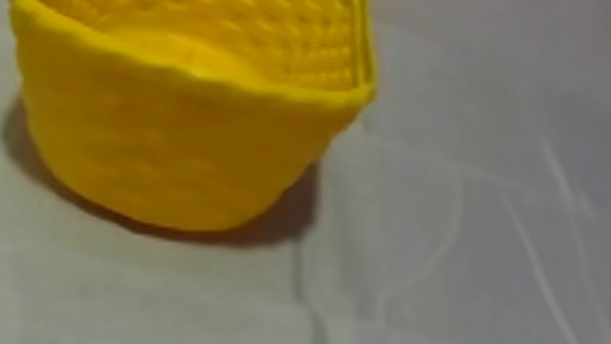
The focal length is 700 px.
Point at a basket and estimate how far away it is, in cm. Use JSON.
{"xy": [196, 73], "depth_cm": 27.2}
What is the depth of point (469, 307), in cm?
39.2
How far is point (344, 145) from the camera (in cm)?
45.8
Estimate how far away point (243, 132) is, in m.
0.297
